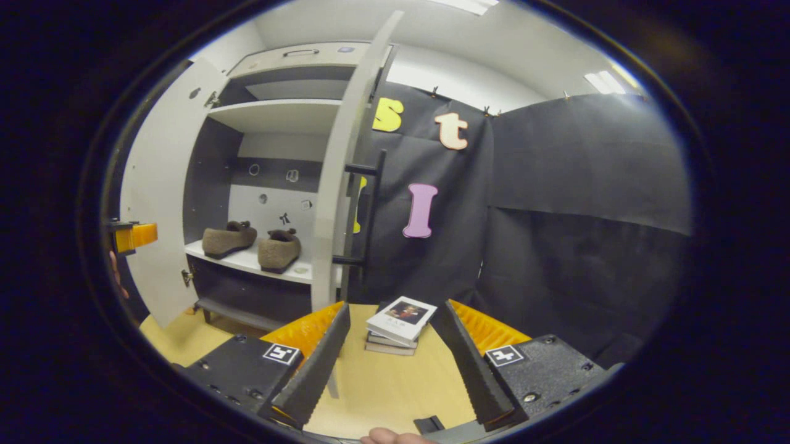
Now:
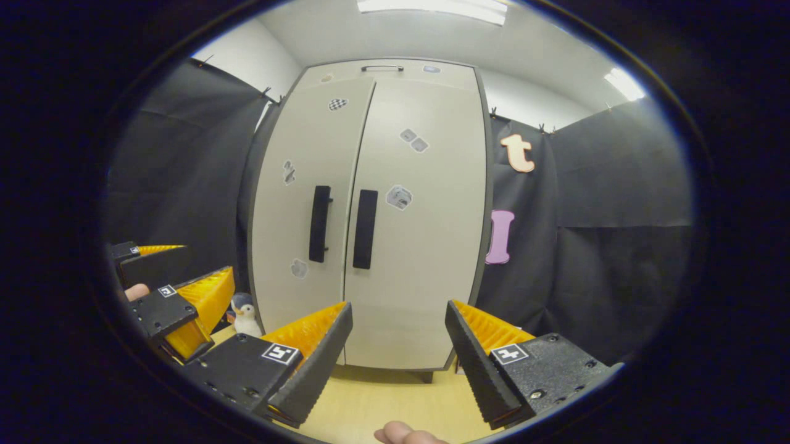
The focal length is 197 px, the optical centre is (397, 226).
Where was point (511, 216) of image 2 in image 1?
[434, 190]
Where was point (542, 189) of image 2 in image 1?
[474, 168]
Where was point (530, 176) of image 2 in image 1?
[461, 154]
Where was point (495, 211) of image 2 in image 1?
[416, 185]
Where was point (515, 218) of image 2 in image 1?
[438, 193]
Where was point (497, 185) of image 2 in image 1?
[422, 159]
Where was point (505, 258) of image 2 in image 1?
[426, 232]
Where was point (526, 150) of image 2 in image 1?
[460, 129]
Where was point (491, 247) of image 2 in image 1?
[410, 220]
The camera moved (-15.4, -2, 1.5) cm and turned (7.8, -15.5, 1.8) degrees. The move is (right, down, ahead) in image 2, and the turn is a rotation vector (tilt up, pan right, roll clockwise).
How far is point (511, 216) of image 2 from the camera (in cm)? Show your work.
In image 1: (434, 190)
Lens distortion: too large to triangulate
Depth ≈ 95.3 cm
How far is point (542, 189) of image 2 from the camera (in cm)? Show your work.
In image 1: (474, 168)
Lens distortion: too large to triangulate
Depth ≈ 90.6 cm
